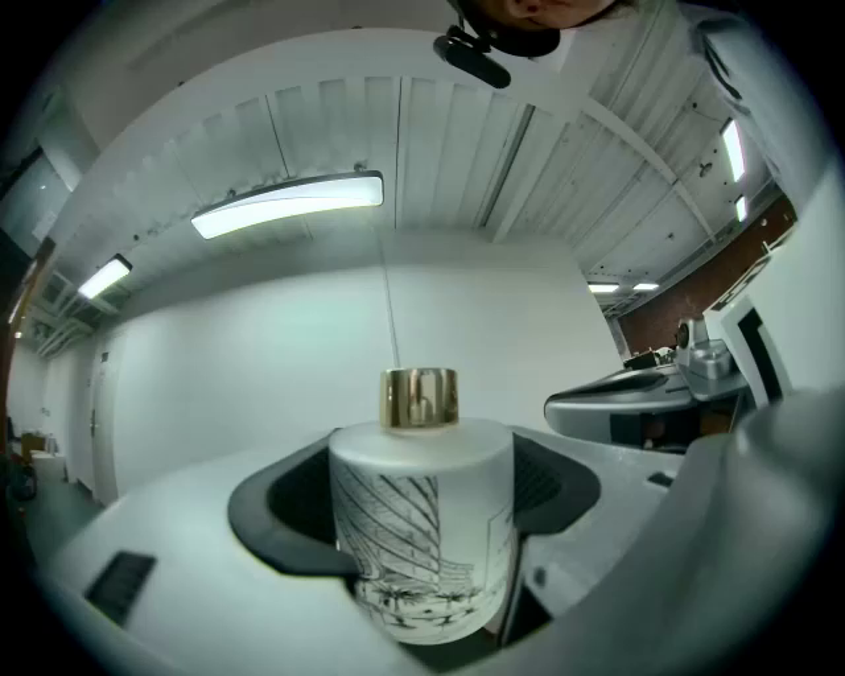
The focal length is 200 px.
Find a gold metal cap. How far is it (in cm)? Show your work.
Location: (420, 398)
Edges: (419, 369), (419, 428)
Apparent size = 428 - 369 = 59 px
Physical size ≈ 2.8 cm
Distance = focal length * physical size / apparent size = 200 * 2.8 / 59 = 9.5 cm
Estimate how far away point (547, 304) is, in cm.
149.9
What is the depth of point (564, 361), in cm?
130.4
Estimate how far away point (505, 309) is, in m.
1.412
